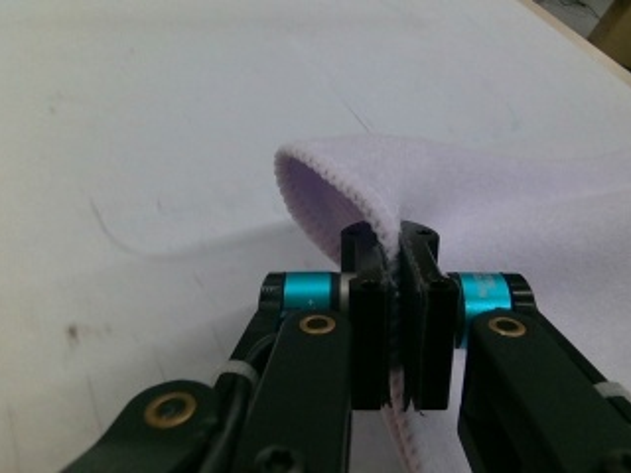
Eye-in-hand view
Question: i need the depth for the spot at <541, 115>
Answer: Roughly 0.313 m

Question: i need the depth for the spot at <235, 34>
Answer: Roughly 0.276 m

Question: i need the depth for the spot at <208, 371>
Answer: Roughly 0.143 m

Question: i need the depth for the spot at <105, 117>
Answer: Roughly 0.204 m

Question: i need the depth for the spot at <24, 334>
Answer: Roughly 0.138 m

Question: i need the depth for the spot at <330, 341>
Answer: Roughly 0.067 m

